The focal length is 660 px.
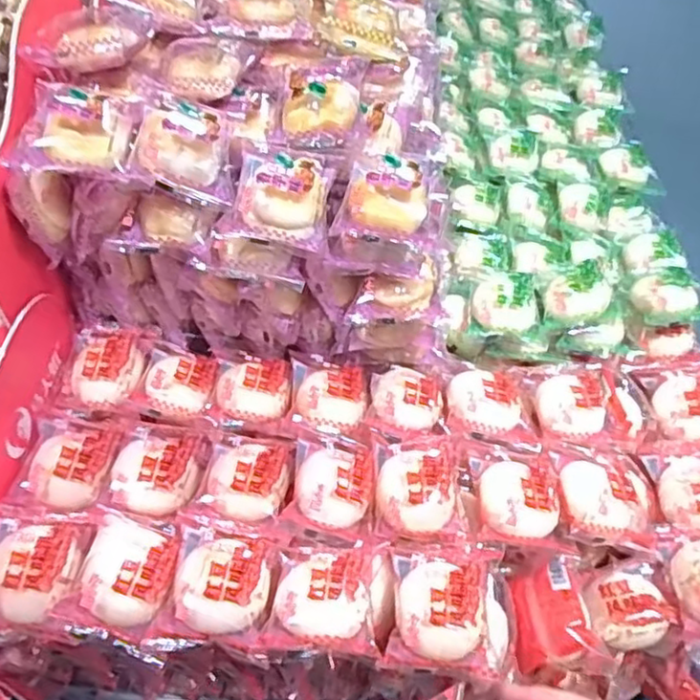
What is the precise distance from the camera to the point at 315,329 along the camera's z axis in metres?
0.53

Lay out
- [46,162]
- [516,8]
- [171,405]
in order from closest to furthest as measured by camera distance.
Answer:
1. [46,162]
2. [171,405]
3. [516,8]

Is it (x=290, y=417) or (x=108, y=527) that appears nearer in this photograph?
(x=108, y=527)

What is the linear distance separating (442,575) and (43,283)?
36.4 cm

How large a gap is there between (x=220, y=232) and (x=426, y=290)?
0.16 metres

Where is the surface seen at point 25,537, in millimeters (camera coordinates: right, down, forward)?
(-208, 121, 422)

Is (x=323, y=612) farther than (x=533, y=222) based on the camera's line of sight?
No

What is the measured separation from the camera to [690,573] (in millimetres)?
468

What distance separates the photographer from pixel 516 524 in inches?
17.79

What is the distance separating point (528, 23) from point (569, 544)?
2.686 feet

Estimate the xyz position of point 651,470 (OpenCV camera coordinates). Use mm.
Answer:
(248, 99, 540)

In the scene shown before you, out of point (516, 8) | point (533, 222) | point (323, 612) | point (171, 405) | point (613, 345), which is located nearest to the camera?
point (323, 612)

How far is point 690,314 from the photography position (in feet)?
1.89

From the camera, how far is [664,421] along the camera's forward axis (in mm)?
554

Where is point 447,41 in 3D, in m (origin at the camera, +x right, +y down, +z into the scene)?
(0.134, -0.425, 0.905)

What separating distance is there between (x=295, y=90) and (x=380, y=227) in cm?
12.7

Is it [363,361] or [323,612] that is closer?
[323,612]

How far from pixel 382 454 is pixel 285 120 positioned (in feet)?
0.85

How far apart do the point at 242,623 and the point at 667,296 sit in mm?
447

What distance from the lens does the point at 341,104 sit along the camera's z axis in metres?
0.48

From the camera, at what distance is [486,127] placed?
80.3 centimetres

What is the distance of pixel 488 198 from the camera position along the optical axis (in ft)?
2.36

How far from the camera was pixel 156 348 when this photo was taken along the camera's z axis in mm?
561
